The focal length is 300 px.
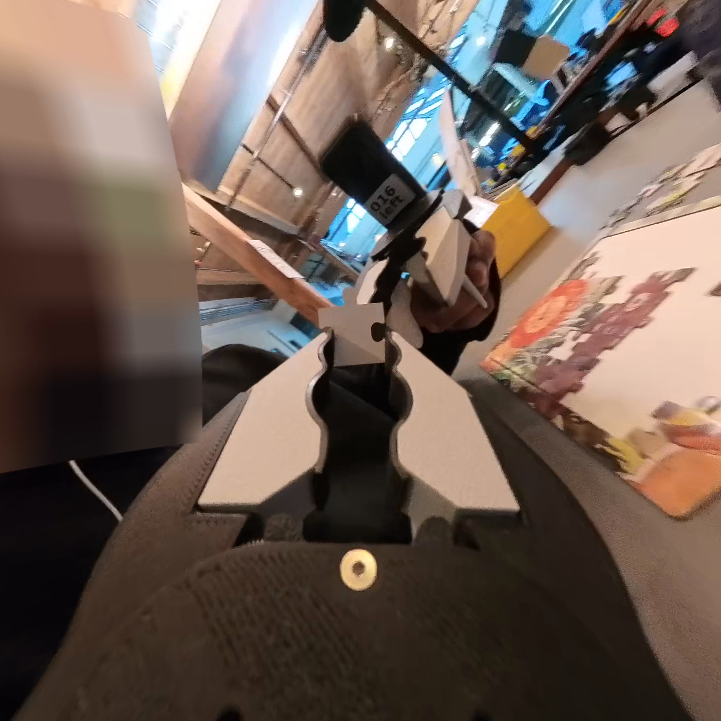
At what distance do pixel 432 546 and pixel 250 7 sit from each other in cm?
302.5

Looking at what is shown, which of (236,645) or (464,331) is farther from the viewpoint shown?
(464,331)

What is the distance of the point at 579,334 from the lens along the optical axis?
0.893 feet

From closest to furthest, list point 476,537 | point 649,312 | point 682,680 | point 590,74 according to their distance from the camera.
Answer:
point 476,537 → point 682,680 → point 649,312 → point 590,74

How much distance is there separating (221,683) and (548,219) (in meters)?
0.771

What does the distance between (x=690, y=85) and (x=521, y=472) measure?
739 millimetres

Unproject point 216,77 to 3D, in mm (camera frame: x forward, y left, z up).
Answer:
(2034, 968, 1900)

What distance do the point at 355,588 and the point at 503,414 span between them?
0.278 metres

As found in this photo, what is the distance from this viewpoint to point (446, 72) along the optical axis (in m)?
1.423

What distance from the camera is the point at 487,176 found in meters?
4.337

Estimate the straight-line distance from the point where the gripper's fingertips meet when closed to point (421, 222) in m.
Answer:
0.121

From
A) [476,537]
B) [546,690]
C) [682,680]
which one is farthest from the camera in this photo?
[682,680]

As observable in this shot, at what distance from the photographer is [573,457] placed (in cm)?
19.1

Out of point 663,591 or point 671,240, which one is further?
point 671,240

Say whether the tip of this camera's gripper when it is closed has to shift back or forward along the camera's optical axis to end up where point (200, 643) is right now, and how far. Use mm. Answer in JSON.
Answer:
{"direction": "back", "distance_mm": 111}

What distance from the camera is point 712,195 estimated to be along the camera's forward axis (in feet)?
0.805

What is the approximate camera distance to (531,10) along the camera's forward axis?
4.724 metres

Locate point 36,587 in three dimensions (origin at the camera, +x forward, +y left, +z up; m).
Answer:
(0.180, 0.192, -0.135)

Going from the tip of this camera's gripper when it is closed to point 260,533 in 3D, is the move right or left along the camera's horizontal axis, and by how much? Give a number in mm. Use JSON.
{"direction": "left", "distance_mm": 21}

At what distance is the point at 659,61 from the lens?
1966 millimetres

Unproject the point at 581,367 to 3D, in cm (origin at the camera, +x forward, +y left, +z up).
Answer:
(24.0, -17.5, -0.5)

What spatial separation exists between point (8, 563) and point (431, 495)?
0.271 meters

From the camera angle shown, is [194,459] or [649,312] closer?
[194,459]

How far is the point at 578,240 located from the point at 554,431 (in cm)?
33.3

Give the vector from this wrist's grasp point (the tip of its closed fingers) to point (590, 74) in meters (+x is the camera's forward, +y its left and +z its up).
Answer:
(1.791, -1.475, 1.823)

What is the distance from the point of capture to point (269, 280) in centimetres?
213.7

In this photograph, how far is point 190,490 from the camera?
0.066 meters
